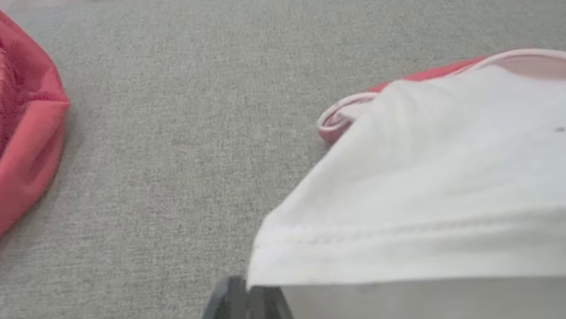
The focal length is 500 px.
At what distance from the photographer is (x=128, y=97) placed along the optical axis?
23.8 centimetres

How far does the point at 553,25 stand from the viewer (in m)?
0.279

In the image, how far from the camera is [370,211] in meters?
0.111

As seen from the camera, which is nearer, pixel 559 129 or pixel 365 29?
pixel 559 129

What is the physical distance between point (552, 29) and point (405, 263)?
0.731ft

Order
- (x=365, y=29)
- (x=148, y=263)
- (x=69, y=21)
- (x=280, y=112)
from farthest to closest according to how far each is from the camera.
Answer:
(x=69, y=21) > (x=365, y=29) > (x=280, y=112) > (x=148, y=263)

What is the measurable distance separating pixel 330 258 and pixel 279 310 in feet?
0.063

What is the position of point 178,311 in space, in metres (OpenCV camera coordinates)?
(-0.031, 0.045, 0.141)

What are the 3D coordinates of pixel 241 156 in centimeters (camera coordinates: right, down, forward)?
(-1.6, -0.1, 19.7)

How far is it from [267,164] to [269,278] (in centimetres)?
9.8

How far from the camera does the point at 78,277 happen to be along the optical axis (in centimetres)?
15.2

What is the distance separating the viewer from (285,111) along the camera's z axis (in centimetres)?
22.0

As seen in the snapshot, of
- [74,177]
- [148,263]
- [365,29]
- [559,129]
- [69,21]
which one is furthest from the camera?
[69,21]

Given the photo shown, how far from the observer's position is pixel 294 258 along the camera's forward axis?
0.329ft

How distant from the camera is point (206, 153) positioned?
199mm

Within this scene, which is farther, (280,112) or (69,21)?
(69,21)

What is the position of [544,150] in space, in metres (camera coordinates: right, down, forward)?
(0.062, -0.002, 0.124)

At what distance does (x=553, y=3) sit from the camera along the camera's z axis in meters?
0.305

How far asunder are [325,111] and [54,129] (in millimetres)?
111

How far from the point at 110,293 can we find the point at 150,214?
34 mm

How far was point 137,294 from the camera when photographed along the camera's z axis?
14.6cm

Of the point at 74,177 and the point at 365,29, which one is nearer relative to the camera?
the point at 74,177

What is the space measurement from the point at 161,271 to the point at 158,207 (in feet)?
0.097
